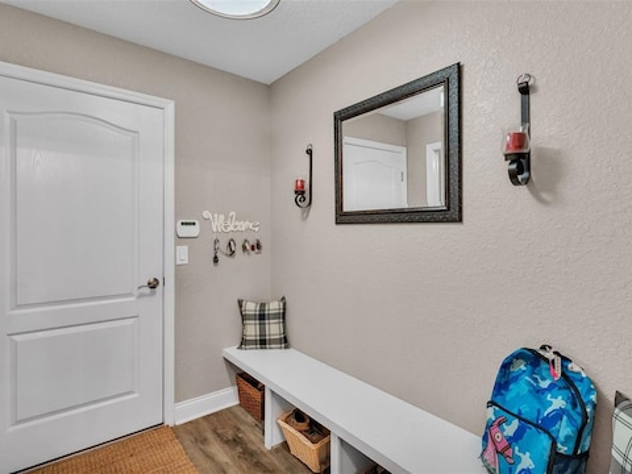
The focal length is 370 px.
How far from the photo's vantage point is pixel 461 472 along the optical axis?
1.33 meters

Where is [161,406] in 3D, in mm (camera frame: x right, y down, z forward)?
(-957, 1049, 2317)

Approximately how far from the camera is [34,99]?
191 cm

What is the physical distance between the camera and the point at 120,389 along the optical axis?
218cm

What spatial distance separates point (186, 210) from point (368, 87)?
134 centimetres

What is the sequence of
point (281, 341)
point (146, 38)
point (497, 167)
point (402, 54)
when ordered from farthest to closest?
point (281, 341), point (146, 38), point (402, 54), point (497, 167)

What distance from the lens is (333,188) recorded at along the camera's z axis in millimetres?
2211

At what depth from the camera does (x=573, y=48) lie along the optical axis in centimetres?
122

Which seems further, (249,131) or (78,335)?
(249,131)

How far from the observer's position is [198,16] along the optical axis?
192 cm

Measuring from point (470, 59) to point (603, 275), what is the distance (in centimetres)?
96

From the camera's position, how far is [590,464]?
121 cm

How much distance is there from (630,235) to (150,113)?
7.77 feet

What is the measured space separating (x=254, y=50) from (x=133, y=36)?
680mm

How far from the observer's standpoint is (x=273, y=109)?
2.74 meters

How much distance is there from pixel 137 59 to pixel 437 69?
68.3 inches

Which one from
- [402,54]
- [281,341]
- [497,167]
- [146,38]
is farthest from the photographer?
[281,341]

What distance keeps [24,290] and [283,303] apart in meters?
1.46

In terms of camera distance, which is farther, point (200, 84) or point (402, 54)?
point (200, 84)

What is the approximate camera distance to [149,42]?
2202 mm

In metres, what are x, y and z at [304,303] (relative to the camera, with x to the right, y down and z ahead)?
(-0.07, 0.44, 2.46)

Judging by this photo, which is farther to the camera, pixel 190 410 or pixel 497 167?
pixel 190 410

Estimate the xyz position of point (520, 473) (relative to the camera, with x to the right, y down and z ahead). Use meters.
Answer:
(0.65, 0.75, 1.17)
